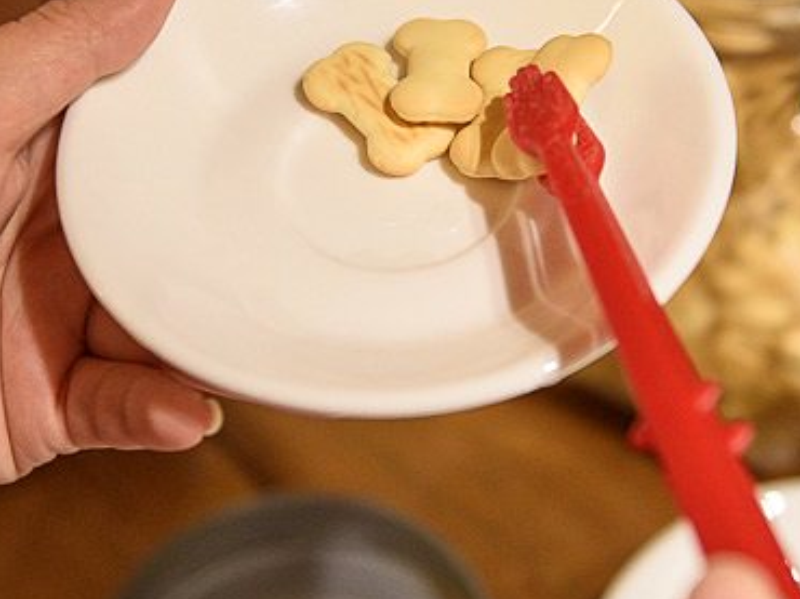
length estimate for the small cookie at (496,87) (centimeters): 4.0
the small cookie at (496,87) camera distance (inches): 25.3
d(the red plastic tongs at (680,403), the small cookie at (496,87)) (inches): 4.1
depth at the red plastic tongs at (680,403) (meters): 0.564
